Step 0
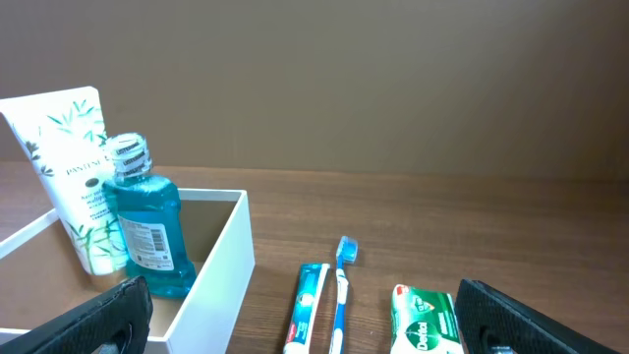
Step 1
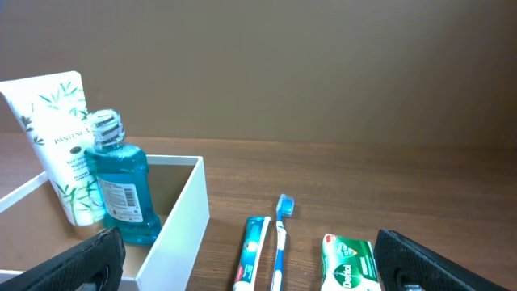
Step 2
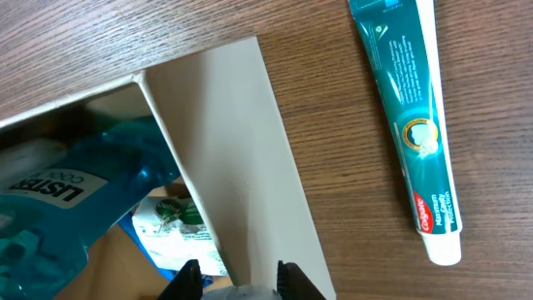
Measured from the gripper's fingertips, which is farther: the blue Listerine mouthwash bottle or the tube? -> the tube
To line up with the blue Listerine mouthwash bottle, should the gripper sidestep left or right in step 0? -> left
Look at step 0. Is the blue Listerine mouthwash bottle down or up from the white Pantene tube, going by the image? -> down
